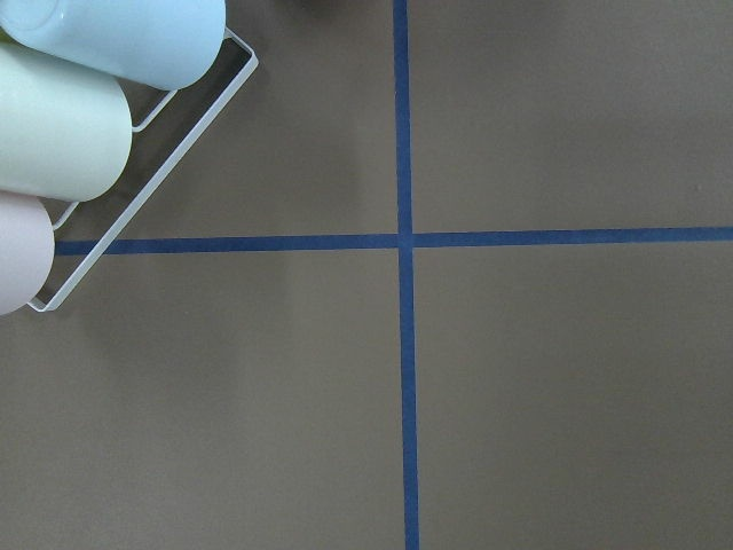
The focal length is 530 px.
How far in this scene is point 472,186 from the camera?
0.370 metres

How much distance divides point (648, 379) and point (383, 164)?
24.0 centimetres

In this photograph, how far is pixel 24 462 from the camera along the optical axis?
0.368m

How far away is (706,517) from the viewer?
0.376m

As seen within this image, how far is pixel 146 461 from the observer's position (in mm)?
369

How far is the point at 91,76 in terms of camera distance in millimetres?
257

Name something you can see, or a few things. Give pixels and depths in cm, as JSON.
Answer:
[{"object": "cup rack", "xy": [179, 152], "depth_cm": 36.2}]

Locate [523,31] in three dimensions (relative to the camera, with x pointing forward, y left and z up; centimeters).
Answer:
(36.9, -10.9, 17.1)

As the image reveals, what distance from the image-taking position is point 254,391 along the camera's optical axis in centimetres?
37.0

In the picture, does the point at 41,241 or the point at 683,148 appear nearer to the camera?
the point at 41,241

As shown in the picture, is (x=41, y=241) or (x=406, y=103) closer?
(x=41, y=241)

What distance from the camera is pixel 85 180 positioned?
0.876 feet

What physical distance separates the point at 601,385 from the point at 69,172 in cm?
35.3

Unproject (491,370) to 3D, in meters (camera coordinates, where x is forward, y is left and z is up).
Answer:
(0.372, -0.087, -0.065)

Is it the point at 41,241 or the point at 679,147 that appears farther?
the point at 679,147

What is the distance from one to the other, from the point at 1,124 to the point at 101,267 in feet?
0.517

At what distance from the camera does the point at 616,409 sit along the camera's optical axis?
1.226 feet

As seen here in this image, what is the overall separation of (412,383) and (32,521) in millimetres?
282
